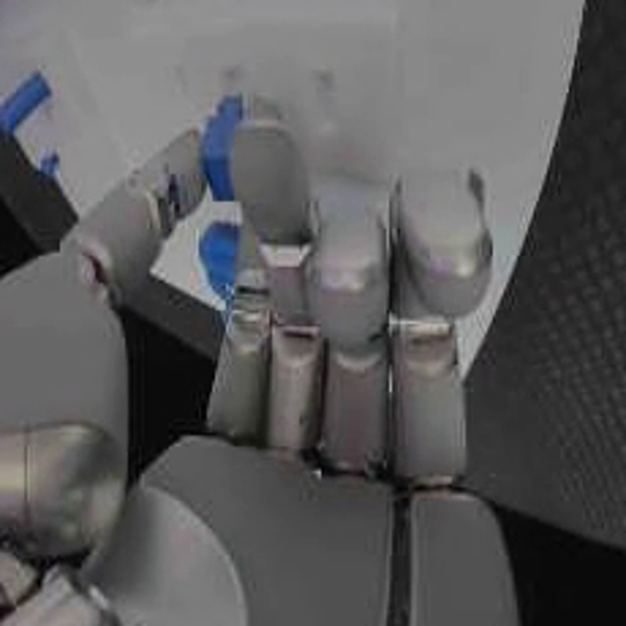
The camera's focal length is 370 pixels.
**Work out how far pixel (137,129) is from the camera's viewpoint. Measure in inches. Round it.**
approximately 7 in

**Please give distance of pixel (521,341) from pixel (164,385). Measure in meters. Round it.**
approximately 0.71 m

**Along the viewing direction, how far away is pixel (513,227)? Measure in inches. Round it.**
approximately 5 in

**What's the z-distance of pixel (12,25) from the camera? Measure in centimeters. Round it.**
approximately 15 cm

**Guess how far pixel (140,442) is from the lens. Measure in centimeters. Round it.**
approximately 70 cm

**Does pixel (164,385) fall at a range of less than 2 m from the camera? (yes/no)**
yes

